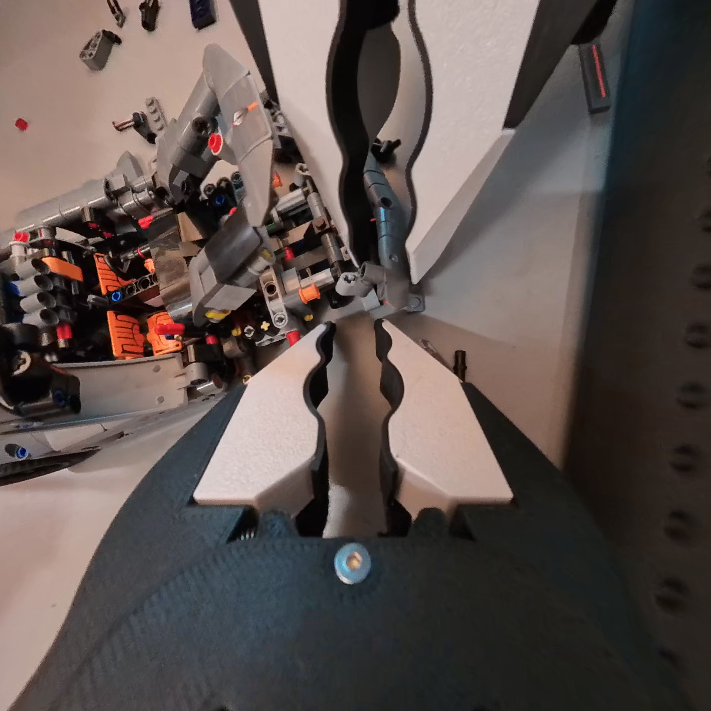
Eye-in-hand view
Guess how far pixel (518, 316) is from the lens. Approximately 14.0 cm.
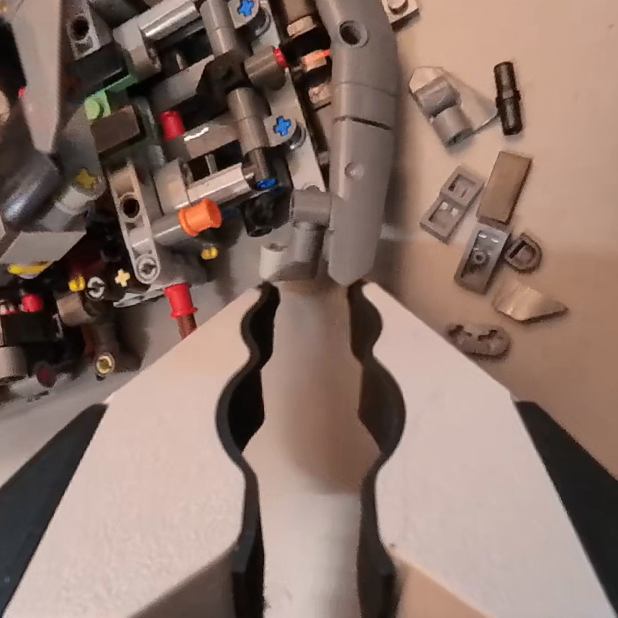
Guess how far pixel (421, 463) is from the lens. Approximately 8.1 cm.
